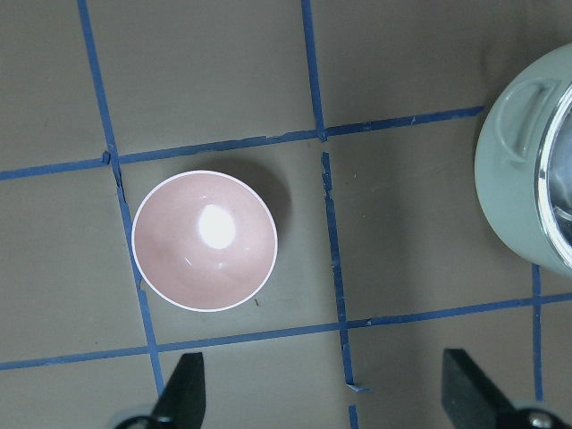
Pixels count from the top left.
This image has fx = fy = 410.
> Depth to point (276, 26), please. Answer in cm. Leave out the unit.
44.9
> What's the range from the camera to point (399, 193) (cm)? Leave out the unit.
48.2
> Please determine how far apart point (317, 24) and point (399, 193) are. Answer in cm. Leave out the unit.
20.9
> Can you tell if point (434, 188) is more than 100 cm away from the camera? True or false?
false
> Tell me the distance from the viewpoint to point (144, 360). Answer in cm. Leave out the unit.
52.2
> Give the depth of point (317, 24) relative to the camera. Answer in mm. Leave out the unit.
448
